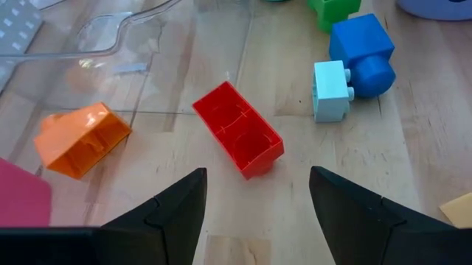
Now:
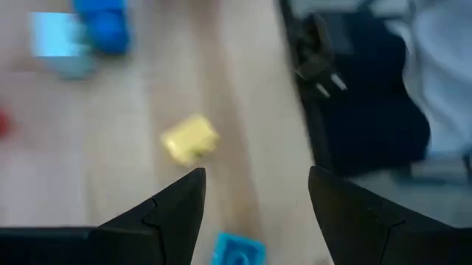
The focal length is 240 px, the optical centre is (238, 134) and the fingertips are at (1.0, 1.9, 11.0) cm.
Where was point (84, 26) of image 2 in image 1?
[349, 71]
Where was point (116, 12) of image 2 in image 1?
[384, 54]
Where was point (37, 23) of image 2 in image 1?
[315, 70]
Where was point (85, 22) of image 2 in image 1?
[350, 68]
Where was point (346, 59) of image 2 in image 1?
out of view
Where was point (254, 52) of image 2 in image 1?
out of view
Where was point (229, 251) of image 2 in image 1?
out of view
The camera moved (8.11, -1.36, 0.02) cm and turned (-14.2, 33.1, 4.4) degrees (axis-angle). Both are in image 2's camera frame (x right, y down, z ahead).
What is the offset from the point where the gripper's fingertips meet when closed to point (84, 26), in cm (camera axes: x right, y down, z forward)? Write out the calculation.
Same point in image 1: (349, 71)
Lens distortion: small
With the camera's turn undone = (349, 71) rotated by (14.2, -33.1, -4.4) degrees = (198, 5)
Shift in x = 198 - 84 = 114 px
Pixels from centre = 198 - 238 = -40 px
Depth = (focal length * move right - pixels from centre * move ahead) / shift = (240 * 8.11 - (-40) * 0.02) / 114 = (1946.4 - (-0.8)) / 114 = 1947.2 / 114 = 17.1 cm
Right of the camera: about -11.1 cm
Down from the camera: about -7.8 cm
Offset = (right, down, depth) - fingertips = (-11.1, -7.8, 17.1) - (1.0, 1.9, 11.0) = (-12.1, -9.7, 6.1) cm
If I closed now, would that point be between the fingertips? no
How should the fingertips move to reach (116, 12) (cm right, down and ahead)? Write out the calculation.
Same point in image 1: (384, 54)
Lens distortion: small
With the camera's turn undone = (384, 54) rotated by (14.2, -33.1, -4.4) degrees = (228, -8)
Shift in x = 228 - 116 = 112 px
Pixels from centre = 228 - 238 = -10 px
Depth = (focal length * move right - pixels from centre * move ahead) / shift = (240 * 8.11 - (-10) * 0.02) / 112 = (1946.4 - (-0.2)) / 112 = 1946.6 / 112 = 17.4 cm
Right of the camera: about -9.0 cm
Down from the camera: about -9.1 cm
Offset = (right, down, depth) - fingertips = (-9.0, -9.1, 17.4) - (1.0, 1.9, 11.0) = (-10.0, -11.0, 6.4) cm
If I closed now, would that point be between the fingertips? no
